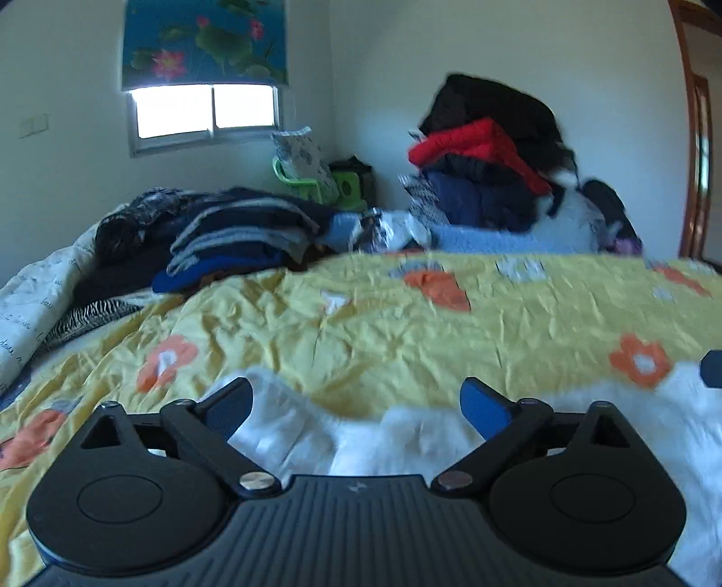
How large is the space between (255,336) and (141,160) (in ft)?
5.523

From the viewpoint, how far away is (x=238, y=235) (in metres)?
0.529

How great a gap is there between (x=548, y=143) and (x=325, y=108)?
1.741 meters

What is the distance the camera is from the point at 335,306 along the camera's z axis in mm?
434

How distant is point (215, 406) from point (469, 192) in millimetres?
1427

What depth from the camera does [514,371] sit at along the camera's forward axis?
0.308m

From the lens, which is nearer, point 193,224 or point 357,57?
point 193,224

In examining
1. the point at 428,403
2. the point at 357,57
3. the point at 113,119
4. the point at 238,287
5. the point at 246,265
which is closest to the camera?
the point at 428,403

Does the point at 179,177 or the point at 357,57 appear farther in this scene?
the point at 357,57

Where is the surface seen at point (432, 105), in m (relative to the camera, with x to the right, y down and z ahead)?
(0.403, -1.033, 1.548)

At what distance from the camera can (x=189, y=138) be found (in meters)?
1.639

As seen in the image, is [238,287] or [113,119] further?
[113,119]

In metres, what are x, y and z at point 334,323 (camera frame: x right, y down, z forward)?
(-0.027, 0.027, 0.402)

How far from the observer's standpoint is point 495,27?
1.447m

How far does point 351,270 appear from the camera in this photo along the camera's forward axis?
57.4 centimetres

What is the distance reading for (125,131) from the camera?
1.305m

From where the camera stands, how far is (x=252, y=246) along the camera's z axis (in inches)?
20.83

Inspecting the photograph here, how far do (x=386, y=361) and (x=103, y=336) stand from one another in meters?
0.429

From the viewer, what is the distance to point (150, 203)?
2.302 feet

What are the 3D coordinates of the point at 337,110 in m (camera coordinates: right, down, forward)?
(-0.159, -1.536, 2.421)

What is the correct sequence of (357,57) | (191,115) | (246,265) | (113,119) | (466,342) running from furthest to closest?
(357,57), (191,115), (113,119), (246,265), (466,342)

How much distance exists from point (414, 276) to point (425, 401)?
0.278 metres

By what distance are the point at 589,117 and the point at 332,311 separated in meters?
1.975
